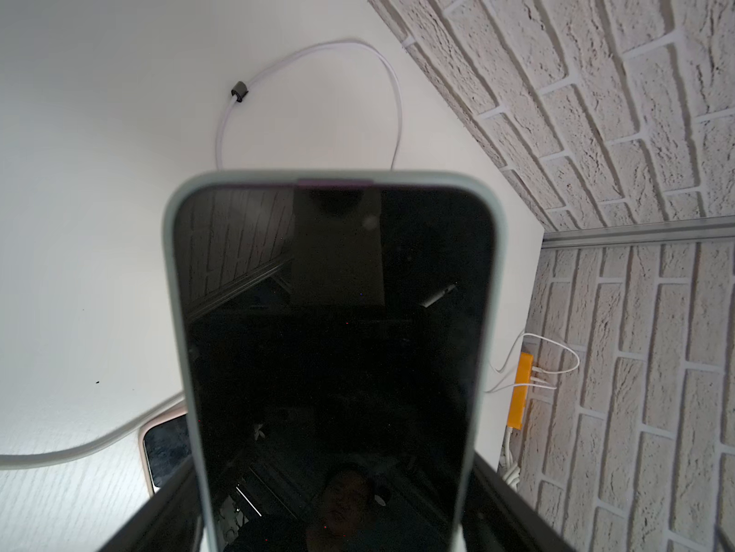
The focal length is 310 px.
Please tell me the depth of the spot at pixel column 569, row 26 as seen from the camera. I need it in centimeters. 39.2cm
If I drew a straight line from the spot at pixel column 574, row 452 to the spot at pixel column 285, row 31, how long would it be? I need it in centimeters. 82.4cm
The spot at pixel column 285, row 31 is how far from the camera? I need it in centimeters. 33.3cm
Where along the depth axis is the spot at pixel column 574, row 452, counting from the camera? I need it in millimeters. 649mm
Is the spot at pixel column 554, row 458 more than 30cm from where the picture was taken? yes
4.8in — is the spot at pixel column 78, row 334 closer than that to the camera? no
